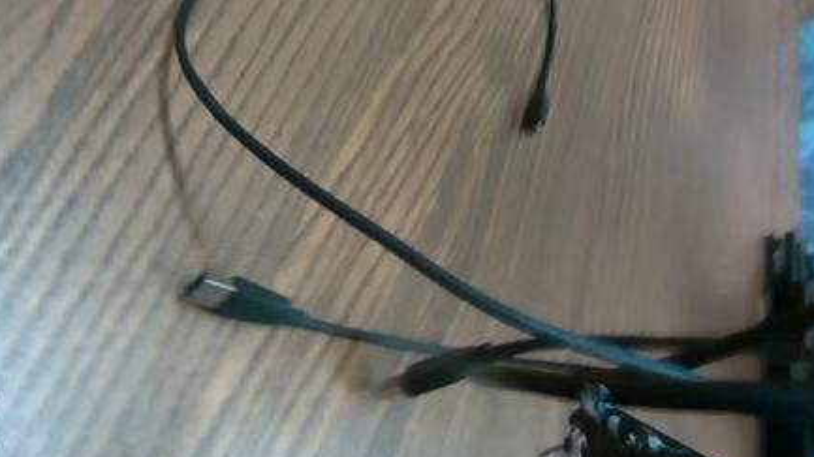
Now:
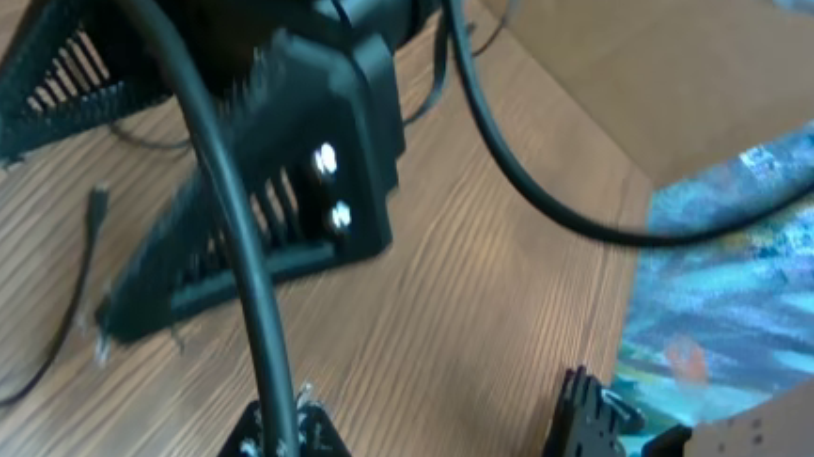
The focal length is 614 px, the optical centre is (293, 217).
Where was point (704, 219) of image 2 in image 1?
out of view
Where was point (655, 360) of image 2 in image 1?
hidden
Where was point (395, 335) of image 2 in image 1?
[625, 204]
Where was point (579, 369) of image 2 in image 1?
[787, 240]
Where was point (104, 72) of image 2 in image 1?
out of view
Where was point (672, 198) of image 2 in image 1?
[812, 34]
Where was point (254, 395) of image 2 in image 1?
[506, 296]
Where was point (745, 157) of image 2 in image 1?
out of view
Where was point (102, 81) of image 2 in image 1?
moved
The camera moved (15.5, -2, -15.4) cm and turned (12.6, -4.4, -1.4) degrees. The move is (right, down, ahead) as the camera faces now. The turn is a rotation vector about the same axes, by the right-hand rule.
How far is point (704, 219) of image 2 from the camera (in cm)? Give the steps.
Match in image 1: out of view, so can't triangulate
Depth by eye ≈ 88.2 cm
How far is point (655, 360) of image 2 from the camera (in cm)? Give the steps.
Match in image 1: hidden, so can't triangulate
Depth by eye ≈ 108.3 cm
